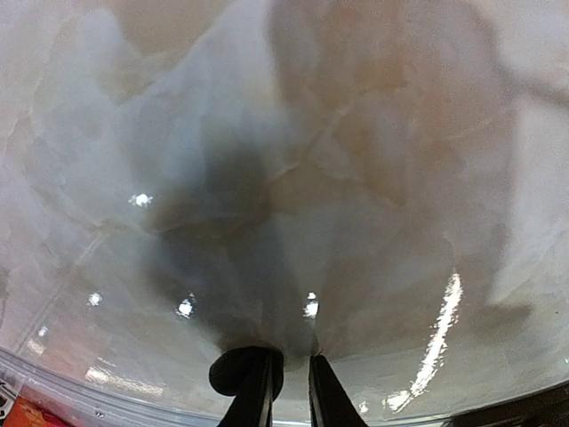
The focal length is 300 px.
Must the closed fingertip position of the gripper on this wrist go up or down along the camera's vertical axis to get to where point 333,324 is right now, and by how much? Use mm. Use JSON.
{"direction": "up", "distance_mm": 19}

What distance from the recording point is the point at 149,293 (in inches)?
3.48

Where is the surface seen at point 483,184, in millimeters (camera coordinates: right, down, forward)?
(42, -6, 55)

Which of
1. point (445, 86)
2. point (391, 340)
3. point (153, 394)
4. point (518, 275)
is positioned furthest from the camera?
point (153, 394)

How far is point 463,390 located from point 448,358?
42 mm

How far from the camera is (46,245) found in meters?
0.084

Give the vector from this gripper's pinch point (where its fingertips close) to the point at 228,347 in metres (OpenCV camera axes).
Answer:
(-0.022, -0.004, 0.007)

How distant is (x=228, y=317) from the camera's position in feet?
0.292

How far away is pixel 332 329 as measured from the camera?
0.087 metres

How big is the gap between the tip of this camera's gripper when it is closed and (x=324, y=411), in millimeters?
33

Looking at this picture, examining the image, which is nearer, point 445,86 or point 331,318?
point 445,86

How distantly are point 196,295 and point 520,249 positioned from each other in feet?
0.302

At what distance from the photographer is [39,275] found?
0.315 feet

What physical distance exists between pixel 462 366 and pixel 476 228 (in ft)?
0.236

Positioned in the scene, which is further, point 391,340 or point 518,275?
point 391,340

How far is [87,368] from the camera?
149mm

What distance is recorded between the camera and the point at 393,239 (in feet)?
0.216

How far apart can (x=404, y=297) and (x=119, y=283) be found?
0.088 meters

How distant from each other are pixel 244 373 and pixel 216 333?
0.056ft

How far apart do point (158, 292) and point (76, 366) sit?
0.144m

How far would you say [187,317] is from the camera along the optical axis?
9.3 centimetres

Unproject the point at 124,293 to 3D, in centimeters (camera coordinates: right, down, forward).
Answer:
(-5.5, 2.7, 9.1)

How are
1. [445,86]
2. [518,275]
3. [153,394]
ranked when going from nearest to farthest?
1. [445,86]
2. [518,275]
3. [153,394]

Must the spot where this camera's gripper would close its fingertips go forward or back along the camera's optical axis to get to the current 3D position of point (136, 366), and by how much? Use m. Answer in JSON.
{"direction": "forward", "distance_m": 0.034}

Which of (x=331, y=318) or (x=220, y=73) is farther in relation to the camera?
(x=331, y=318)

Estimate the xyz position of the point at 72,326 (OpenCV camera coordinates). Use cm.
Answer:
(-10.5, 5.6, 11.6)

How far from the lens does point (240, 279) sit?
7.9 centimetres
